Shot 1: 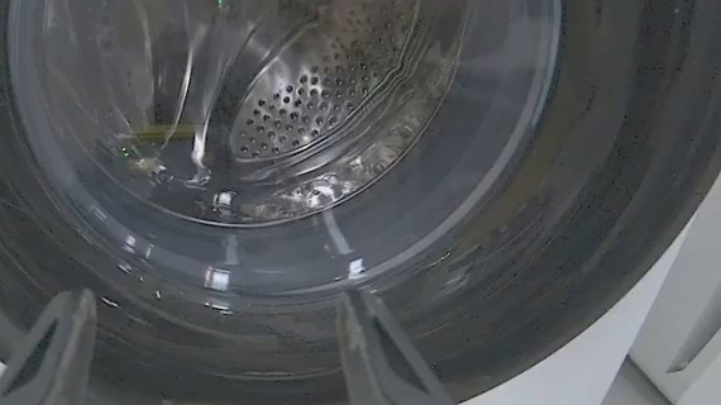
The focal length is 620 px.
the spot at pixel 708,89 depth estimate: 14.4 inches
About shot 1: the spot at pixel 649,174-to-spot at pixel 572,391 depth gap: 6.0 inches
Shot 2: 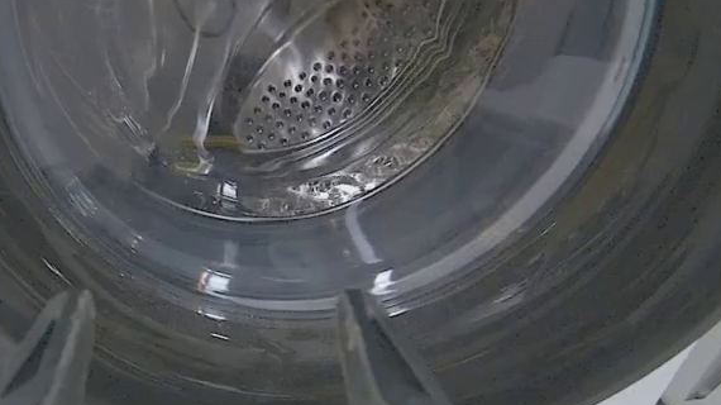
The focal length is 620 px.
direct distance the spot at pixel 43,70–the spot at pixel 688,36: 12.2 inches
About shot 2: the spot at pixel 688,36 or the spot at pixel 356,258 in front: the spot at pixel 688,36
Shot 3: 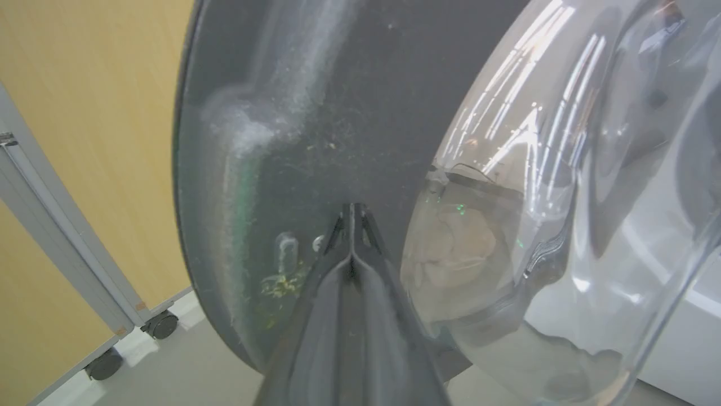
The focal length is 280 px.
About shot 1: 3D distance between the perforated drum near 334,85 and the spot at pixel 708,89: 8.2 inches
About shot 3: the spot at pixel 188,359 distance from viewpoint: 24.2 inches
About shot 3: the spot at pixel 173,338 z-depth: 26.3 inches
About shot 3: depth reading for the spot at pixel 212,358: 24.1 inches
